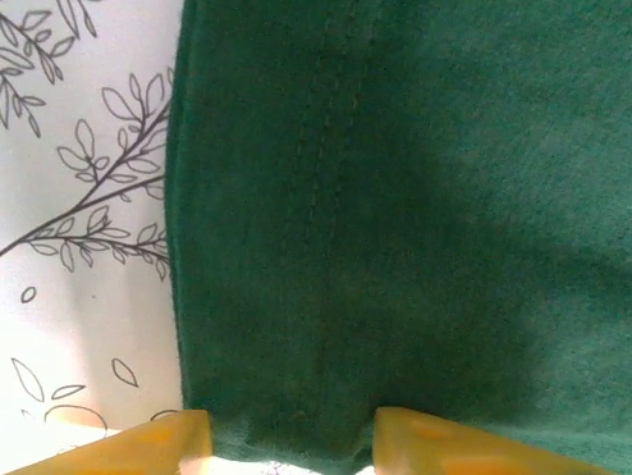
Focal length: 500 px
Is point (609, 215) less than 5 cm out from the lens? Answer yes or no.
no
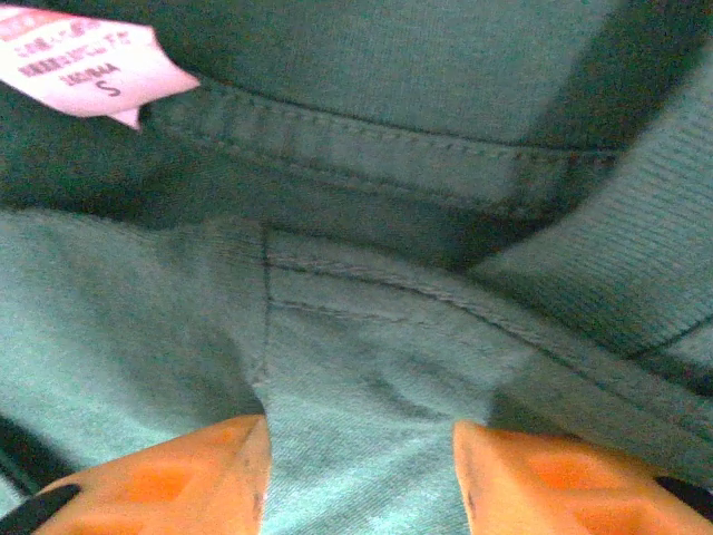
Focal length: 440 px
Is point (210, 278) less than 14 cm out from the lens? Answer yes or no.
yes
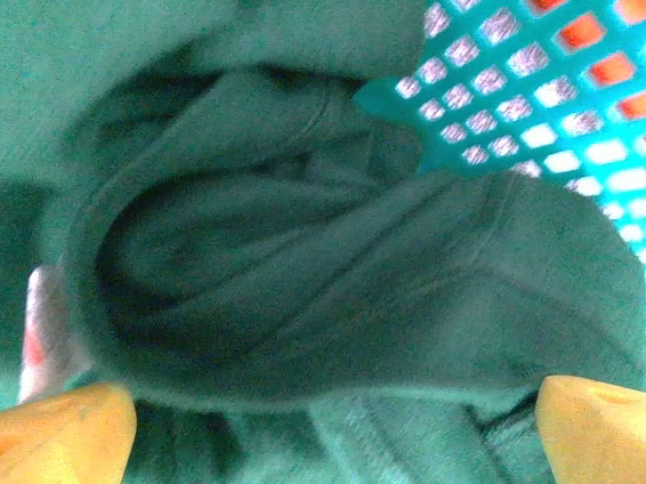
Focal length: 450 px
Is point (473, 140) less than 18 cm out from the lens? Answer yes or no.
yes
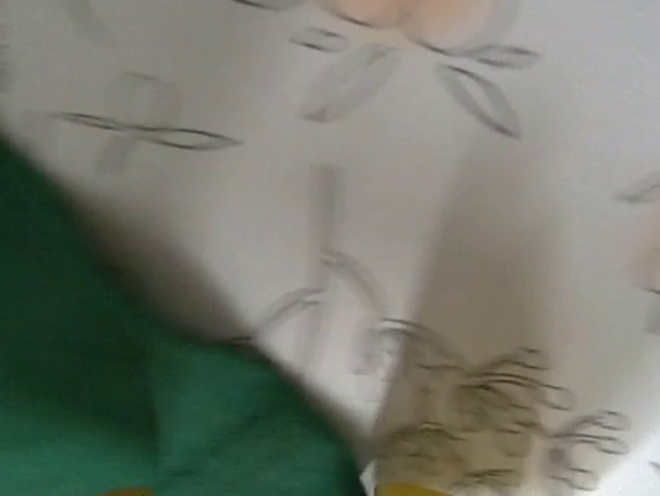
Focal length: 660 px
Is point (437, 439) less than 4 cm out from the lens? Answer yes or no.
no
